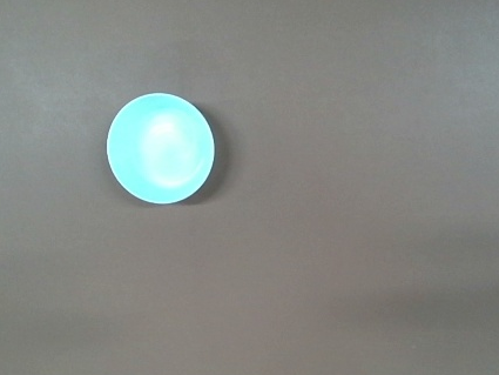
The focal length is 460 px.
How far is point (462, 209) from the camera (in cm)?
53.6
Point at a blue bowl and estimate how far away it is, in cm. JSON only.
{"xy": [161, 151], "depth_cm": 53.4}
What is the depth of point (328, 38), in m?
0.507
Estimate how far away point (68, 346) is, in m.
0.596
